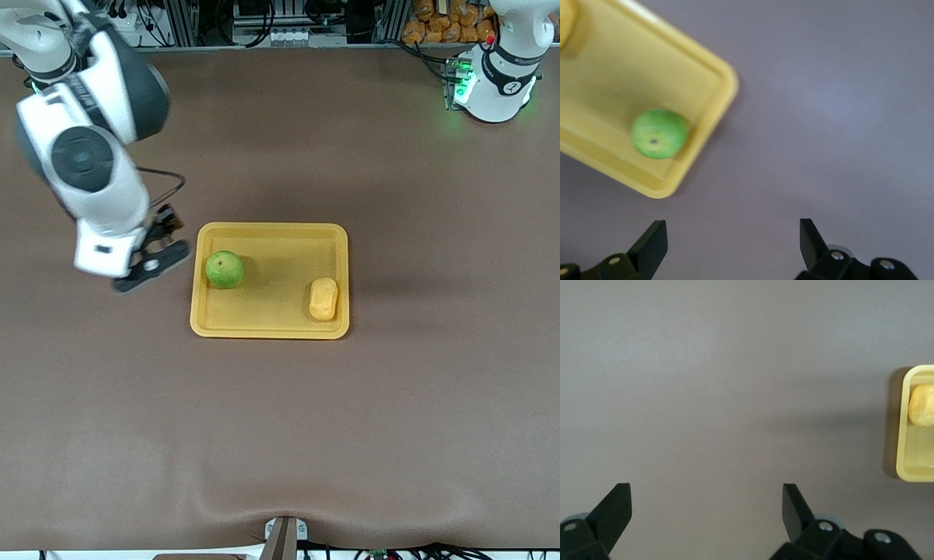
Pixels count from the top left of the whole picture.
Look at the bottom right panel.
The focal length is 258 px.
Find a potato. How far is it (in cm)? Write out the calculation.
Location: (922, 405)
Endpoints: (921, 384), (921, 426)
Apparent size = 426 - 384 = 42 px
Physical size: about 9.0 cm
Distance = focal length * physical size / apparent size = 258 * 9.0 / 42 = 55.3 cm
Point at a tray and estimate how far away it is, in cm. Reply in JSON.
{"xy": [907, 470], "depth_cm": 58.7}
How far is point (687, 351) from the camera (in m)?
0.600
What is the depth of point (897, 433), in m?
0.583
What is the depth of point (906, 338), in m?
0.552
